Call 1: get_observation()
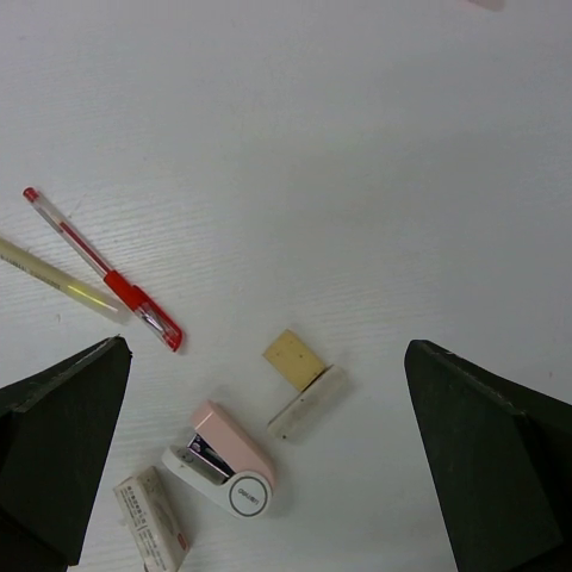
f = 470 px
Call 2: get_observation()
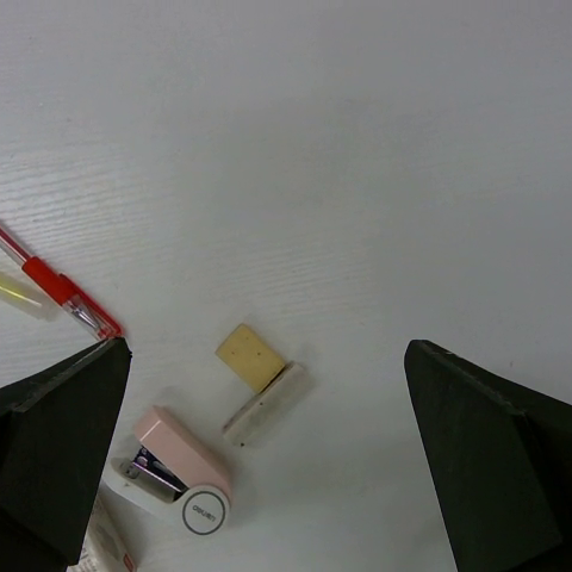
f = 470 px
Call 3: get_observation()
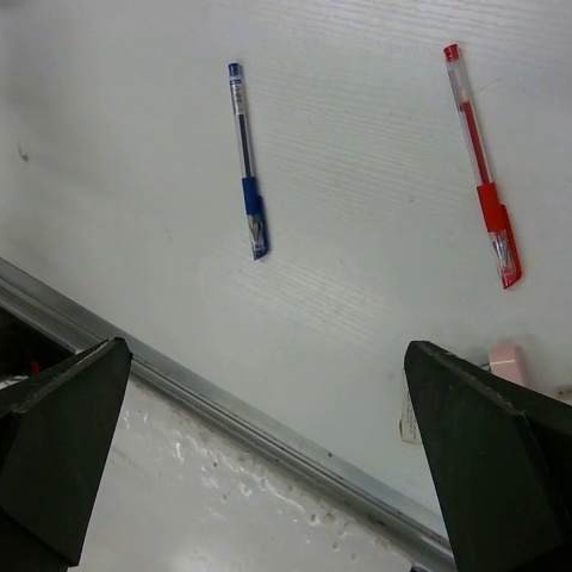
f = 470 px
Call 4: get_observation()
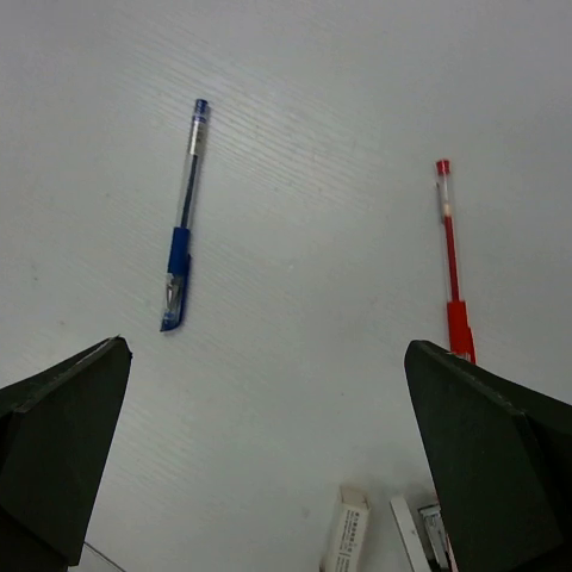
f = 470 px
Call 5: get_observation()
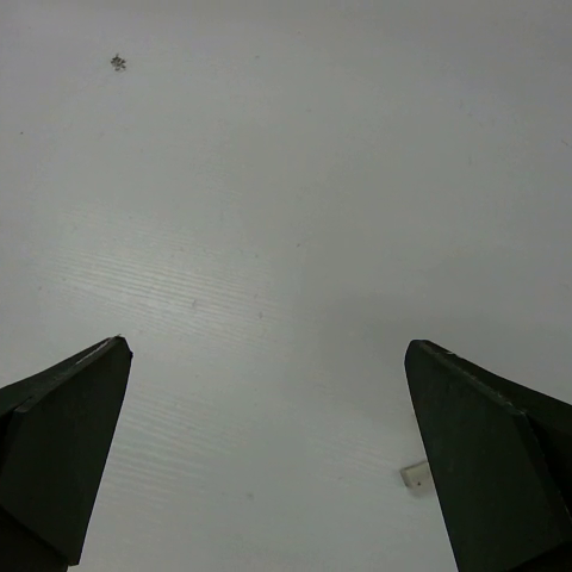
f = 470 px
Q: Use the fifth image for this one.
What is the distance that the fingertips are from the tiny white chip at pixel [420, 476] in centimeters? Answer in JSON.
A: {"result_cm": 23}
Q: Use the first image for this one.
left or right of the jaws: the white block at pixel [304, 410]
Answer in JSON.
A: {"result": "right"}
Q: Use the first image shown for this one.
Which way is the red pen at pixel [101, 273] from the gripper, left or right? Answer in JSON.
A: {"result": "left"}
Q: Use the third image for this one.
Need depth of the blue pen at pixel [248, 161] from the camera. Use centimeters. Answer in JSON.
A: {"result_cm": 36}
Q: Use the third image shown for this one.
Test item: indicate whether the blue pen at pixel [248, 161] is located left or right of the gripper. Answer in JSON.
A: {"result": "left"}
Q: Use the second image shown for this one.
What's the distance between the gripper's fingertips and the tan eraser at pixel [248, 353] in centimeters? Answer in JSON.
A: {"result_cm": 10}
